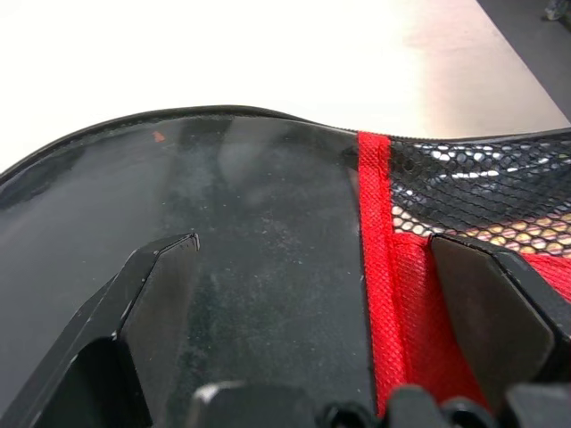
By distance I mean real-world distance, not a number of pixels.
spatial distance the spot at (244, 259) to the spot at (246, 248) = 4 millimeters
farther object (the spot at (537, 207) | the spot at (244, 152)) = The spot at (244, 152)
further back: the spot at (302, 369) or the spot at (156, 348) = The spot at (302, 369)
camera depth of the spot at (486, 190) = 114 millimeters
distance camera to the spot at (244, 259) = 112 millimeters
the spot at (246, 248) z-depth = 114 millimeters
